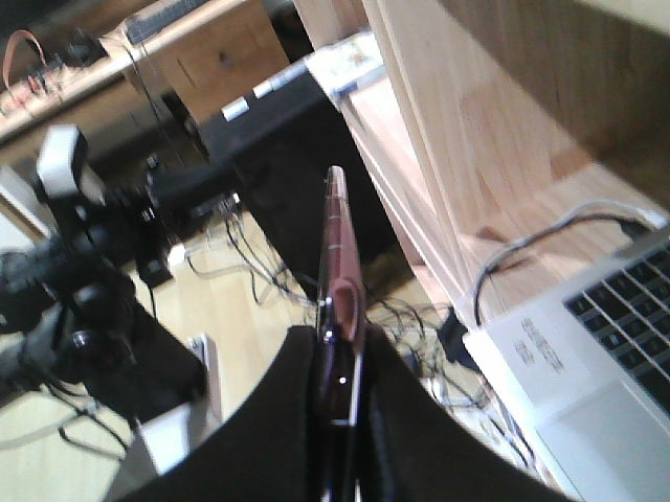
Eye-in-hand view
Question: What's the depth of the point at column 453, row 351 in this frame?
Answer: 1.147 metres

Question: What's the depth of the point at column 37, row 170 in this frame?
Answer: 0.382 metres

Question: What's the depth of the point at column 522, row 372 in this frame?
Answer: 0.412 metres

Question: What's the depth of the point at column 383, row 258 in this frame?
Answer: 1.641 metres

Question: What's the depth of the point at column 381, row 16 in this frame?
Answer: 0.391 metres

